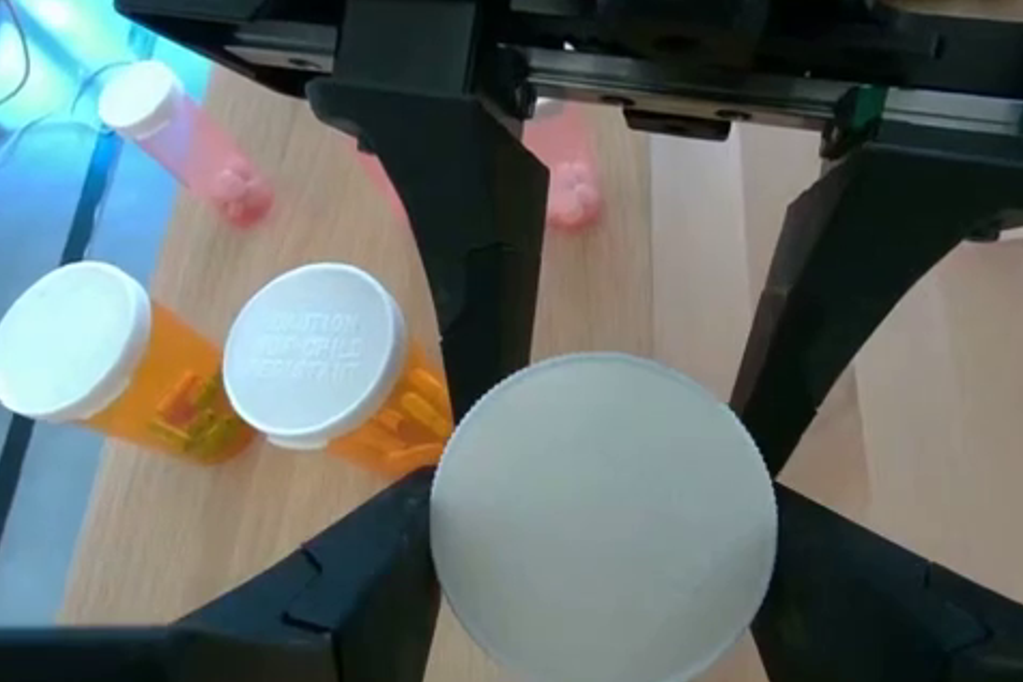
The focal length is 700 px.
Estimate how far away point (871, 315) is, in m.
0.112
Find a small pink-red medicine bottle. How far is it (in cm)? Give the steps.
Pixel: (149, 110)
Opposite edges: (166, 168), (212, 123)
Span in the image = √((212 - 166)² + (168 - 123)²) = 64 px
Actual span ≈ 2.3 cm
Distance = focal length × actual span / span in the image = 700 × 2.3 / 64 = 25.2 cm
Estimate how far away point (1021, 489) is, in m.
0.311
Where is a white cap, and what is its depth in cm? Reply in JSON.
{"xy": [607, 504], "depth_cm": 10.2}
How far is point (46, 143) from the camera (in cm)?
190.0
